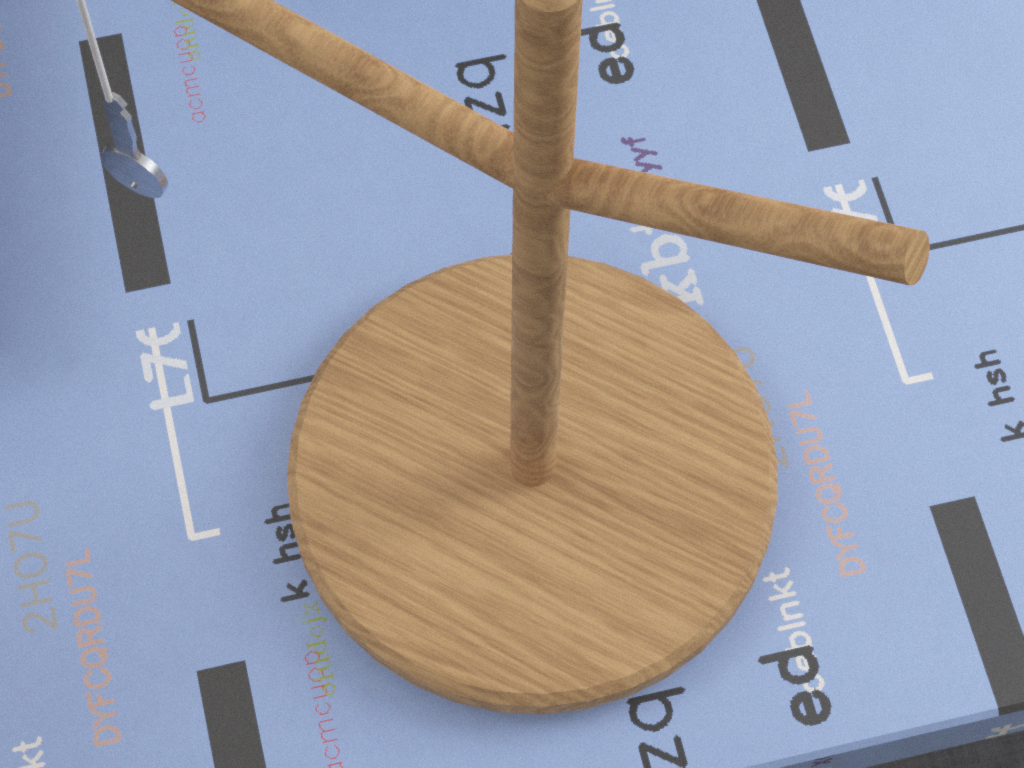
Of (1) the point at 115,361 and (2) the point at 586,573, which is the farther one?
(1) the point at 115,361

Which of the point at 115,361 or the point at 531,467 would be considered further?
the point at 115,361

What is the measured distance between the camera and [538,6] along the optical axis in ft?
1.512

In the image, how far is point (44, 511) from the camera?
70.3cm

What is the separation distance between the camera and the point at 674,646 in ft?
2.202

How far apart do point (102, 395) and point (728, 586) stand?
0.687 feet

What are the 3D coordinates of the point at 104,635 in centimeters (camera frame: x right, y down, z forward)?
(-12.5, 7.7, 68.6)

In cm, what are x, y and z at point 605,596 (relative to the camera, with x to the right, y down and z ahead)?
(2.8, 6.4, 67.8)

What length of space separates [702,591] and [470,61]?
0.212 meters

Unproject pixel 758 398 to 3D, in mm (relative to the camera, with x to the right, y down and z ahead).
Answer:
(78, 5, 708)

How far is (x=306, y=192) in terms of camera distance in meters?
0.753

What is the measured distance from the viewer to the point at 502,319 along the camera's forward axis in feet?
2.353

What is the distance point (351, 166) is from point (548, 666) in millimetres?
192

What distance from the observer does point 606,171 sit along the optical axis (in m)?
0.521

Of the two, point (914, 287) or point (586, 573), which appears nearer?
point (586, 573)

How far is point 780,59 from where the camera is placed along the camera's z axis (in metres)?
0.776

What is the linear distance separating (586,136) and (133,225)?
15.5 centimetres

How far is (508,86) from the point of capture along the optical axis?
2.528ft

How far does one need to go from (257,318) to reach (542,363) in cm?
15.1

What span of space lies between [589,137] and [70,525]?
0.217m

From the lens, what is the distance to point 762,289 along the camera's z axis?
73.8 cm
